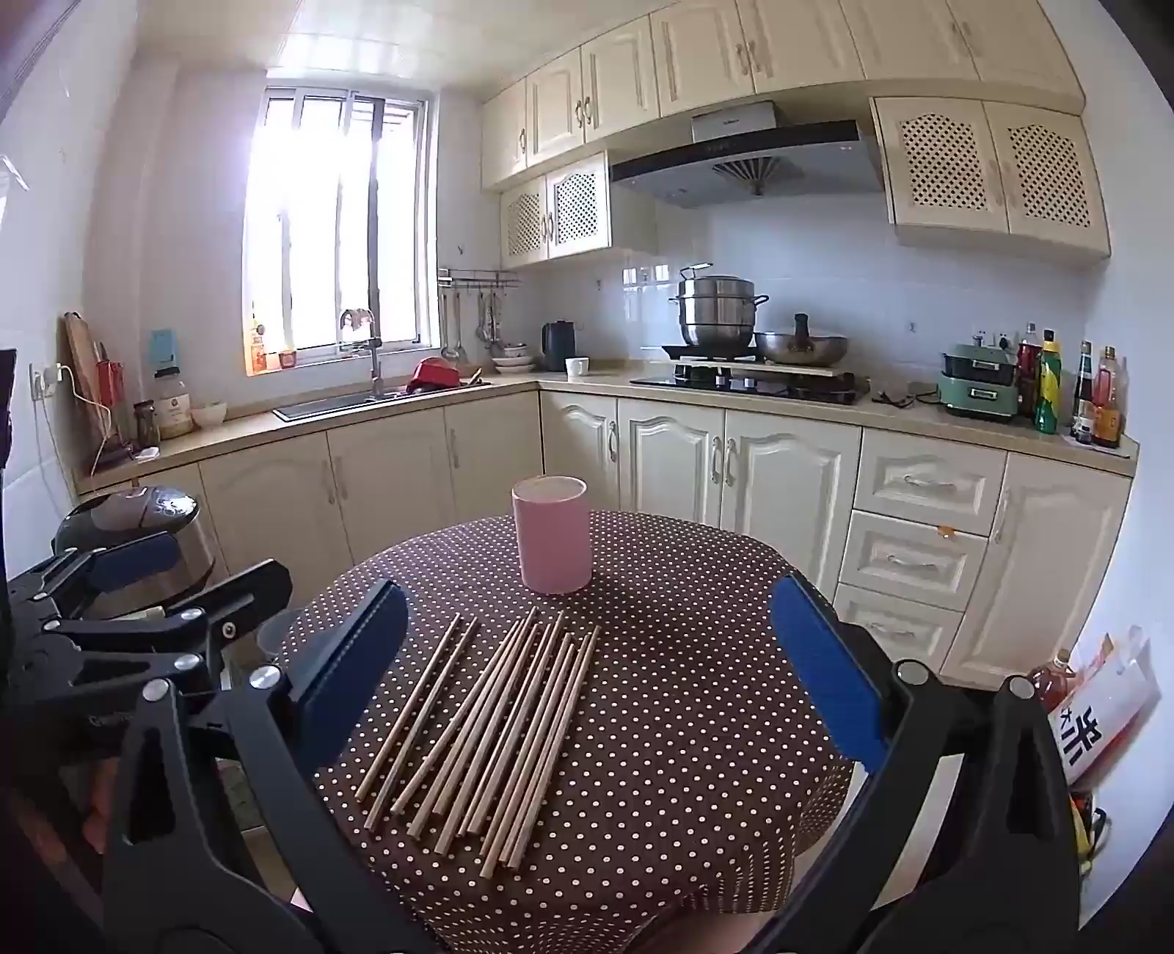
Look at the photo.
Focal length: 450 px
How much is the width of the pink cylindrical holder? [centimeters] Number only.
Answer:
7.8
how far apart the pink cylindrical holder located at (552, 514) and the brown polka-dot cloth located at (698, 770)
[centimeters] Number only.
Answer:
28.5
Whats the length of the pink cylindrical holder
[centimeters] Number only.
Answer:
13.4
